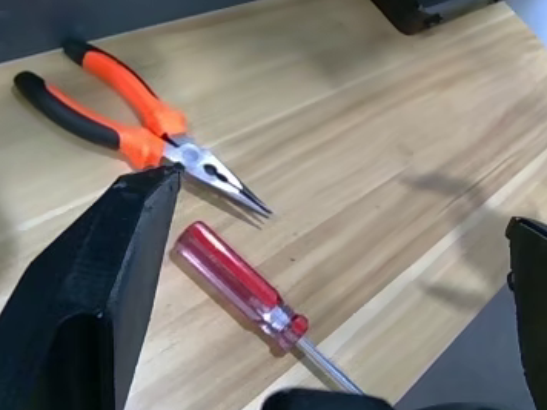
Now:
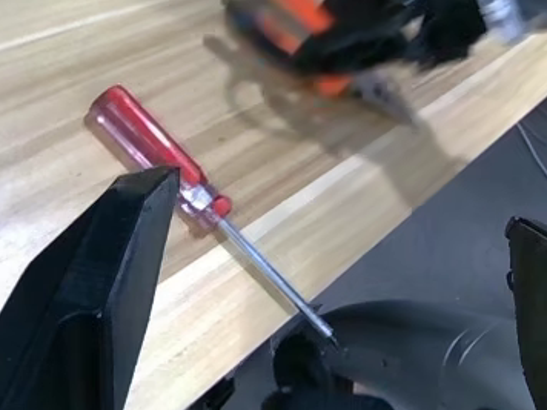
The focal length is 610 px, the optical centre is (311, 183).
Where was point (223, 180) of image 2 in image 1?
[297, 298]
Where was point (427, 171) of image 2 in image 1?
[488, 270]
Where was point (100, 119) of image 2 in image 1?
[184, 253]
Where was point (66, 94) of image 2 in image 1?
hidden
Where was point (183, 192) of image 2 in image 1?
[262, 314]
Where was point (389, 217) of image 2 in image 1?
[456, 319]
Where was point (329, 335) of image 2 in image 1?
out of view
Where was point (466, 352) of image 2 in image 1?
out of view
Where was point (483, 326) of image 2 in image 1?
out of view
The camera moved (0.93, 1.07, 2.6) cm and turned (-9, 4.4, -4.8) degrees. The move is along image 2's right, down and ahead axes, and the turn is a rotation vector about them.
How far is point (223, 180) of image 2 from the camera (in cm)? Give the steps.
In image 1: (297, 298)
Lens distortion: small
Without the rotation = (297, 298) rotated by (9, -4.4, 4.8) degrees = (245, 198)
Disparity in x = 245 - 223 = 22 px
Pixels from centre = 245 - 311 = -66 px
Depth = (focal length * move right - pixels from centre * move ahead) / disparity = (610 * 0.93 - (-66) * 2.6) / 22 = (567.3 - (-171.6)) / 22 = 738.9 / 22 = 33.6 cm
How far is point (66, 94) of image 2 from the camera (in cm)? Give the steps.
In image 1: hidden, so can't triangulate
Depth by eye ≈ 29.9 cm
